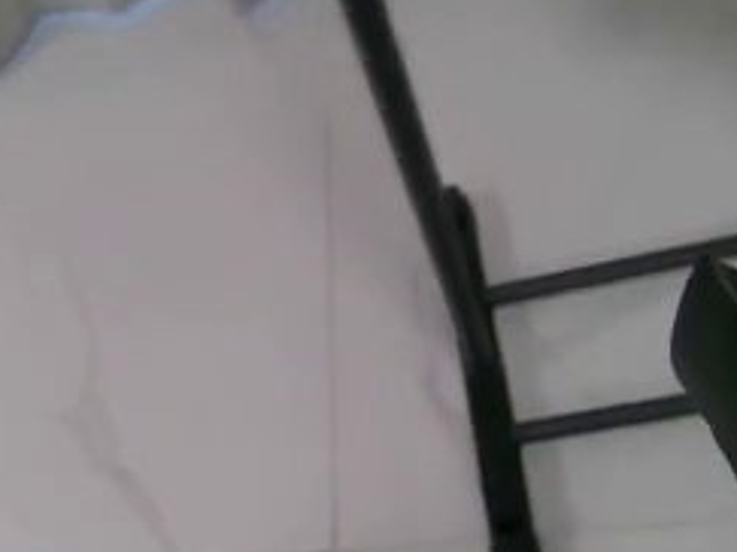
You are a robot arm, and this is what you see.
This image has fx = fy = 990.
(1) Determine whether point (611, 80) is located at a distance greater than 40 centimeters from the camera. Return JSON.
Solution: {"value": true}
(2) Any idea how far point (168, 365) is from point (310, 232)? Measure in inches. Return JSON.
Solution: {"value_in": 8}
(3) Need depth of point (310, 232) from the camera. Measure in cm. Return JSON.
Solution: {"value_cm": 107}
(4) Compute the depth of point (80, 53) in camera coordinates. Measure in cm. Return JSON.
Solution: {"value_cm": 133}
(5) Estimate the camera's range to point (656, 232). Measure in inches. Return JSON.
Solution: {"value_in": 38}
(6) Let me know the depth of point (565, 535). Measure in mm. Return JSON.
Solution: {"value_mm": 828}
